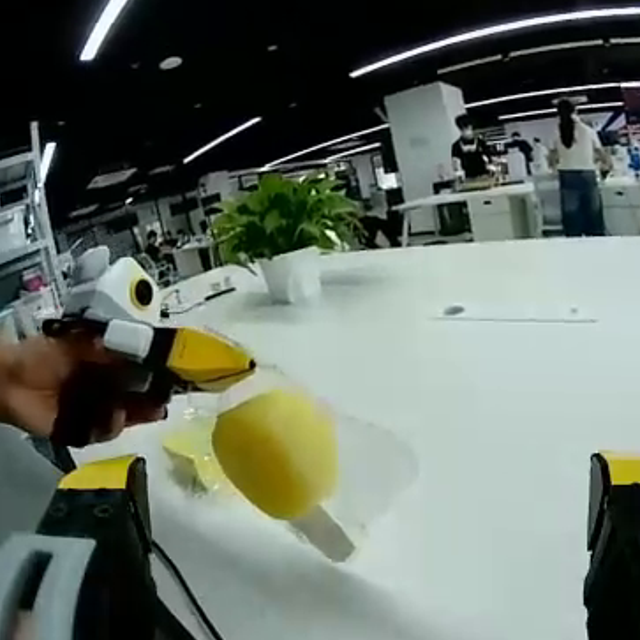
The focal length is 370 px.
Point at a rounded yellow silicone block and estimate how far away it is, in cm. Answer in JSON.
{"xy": [275, 450], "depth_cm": 16.8}
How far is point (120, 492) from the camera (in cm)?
7.2
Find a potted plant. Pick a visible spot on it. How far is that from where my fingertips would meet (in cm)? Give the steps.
Where the fingertips would meet: at (400, 449), depth ≈ 12.8 cm
Potted plant: at (281, 221), depth ≈ 82.3 cm
Forward = object depth − fingertip depth = 82.3 − 12.8 = 69.5 cm
Right of the fingertips ≈ -21.3 cm
Down from the fingertips ≈ -23.1 cm
Total distance = √(forward² + right² + down²) = √(69.5² + (-21.3)² + (-23.1)²) = 76.3 cm
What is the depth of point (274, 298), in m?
0.949
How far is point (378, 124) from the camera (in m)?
5.683
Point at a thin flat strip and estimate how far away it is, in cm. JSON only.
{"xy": [508, 312], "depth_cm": 58.7}
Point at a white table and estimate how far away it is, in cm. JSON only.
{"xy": [542, 392], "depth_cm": 36.7}
